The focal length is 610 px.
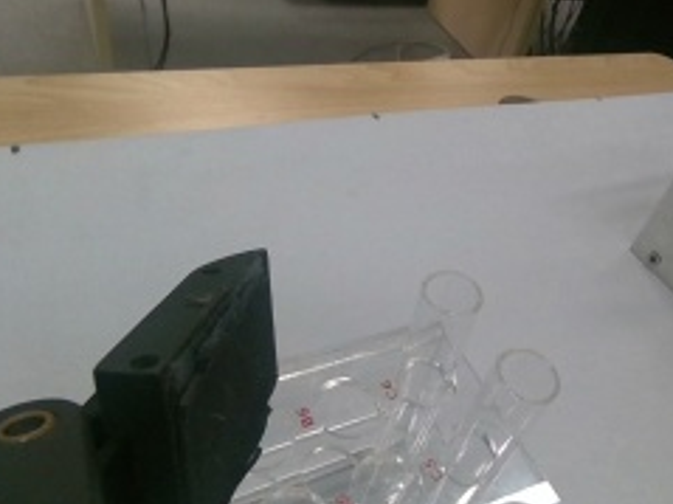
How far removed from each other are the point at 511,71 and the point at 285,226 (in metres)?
0.32

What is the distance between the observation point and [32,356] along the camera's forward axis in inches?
9.51

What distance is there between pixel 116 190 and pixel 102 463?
0.27 m

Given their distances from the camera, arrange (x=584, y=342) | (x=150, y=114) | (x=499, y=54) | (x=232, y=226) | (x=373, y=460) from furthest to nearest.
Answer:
(x=499, y=54)
(x=150, y=114)
(x=232, y=226)
(x=584, y=342)
(x=373, y=460)

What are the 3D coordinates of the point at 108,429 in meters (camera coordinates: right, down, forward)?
(-0.025, 0.019, 0.070)

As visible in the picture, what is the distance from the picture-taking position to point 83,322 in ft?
0.83

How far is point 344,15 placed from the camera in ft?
7.17

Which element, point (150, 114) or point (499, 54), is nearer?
point (150, 114)

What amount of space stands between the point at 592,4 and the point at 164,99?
1.31m

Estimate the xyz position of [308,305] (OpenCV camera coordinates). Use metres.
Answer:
(-0.012, 0.024, 0.275)

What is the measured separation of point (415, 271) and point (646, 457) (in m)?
0.13

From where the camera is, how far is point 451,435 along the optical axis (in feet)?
0.52

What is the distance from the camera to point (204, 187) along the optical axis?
12.82 inches

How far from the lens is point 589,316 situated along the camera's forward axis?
0.960 ft

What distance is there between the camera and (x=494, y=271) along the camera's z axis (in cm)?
30.7

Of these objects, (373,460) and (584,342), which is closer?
(373,460)

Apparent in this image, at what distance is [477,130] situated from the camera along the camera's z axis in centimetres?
40.6

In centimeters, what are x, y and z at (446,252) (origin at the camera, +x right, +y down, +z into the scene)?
(5.7, 0.0, 31.4)

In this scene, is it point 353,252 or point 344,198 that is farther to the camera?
point 344,198

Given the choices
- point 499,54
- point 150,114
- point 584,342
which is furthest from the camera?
point 499,54

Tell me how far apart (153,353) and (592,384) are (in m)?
0.24

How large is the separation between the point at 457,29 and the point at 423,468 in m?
2.22

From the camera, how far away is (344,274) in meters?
0.29
